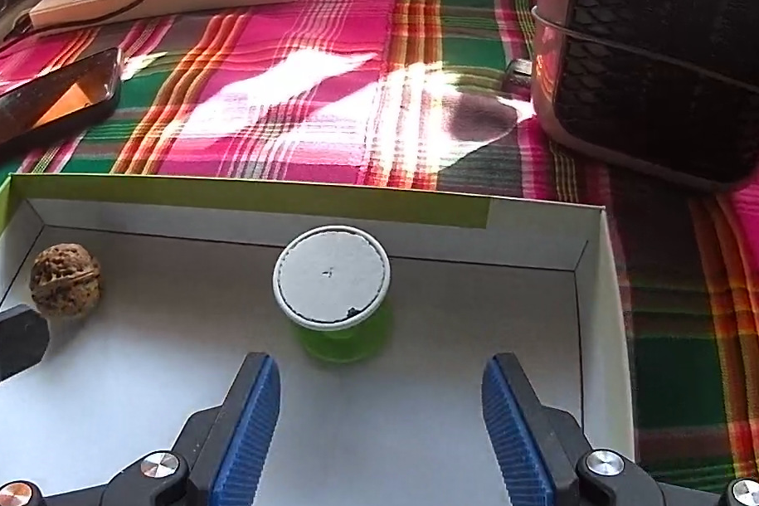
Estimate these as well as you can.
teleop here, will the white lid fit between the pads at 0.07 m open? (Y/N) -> Y.
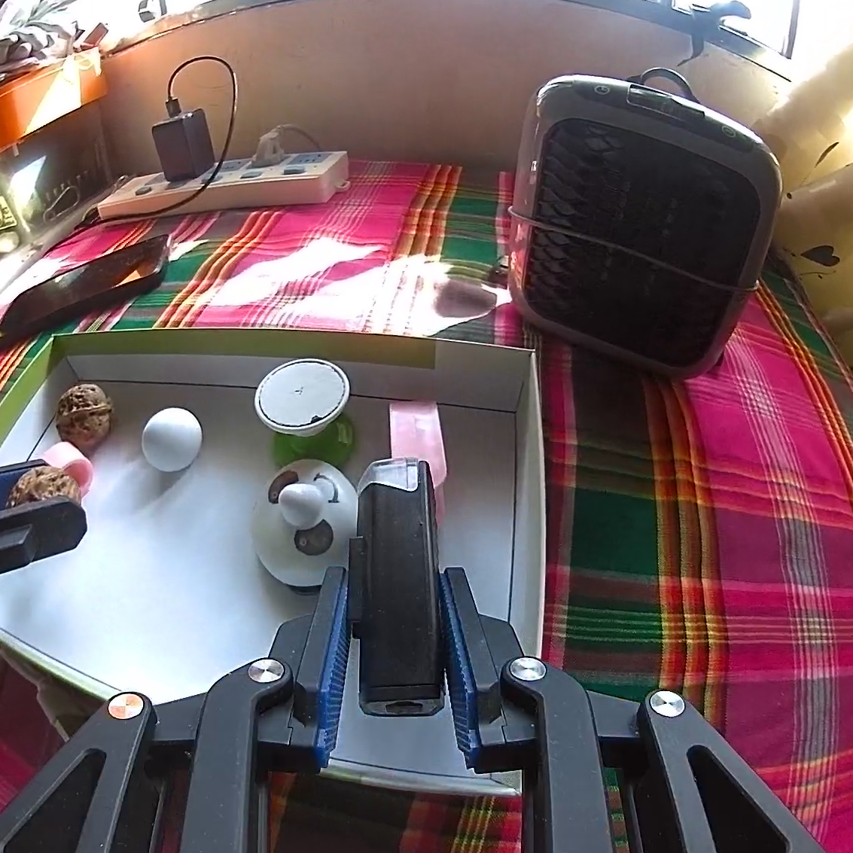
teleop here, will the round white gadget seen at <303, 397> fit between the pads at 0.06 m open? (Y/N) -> Y.
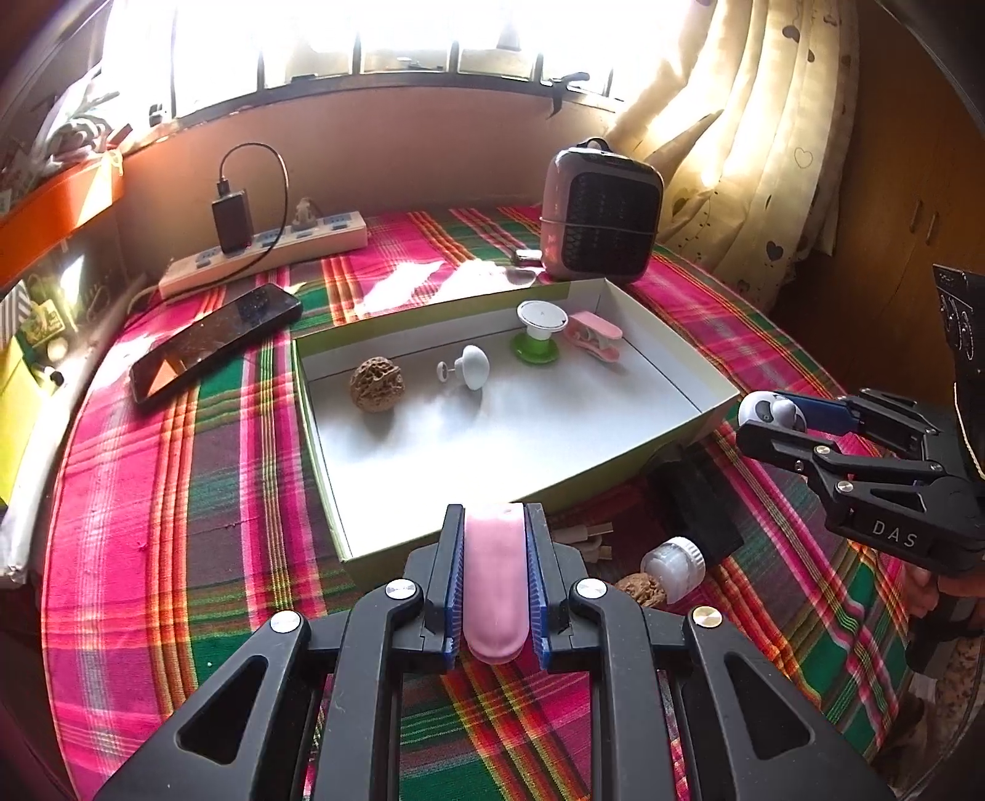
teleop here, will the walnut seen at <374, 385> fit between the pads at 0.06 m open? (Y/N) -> Y.
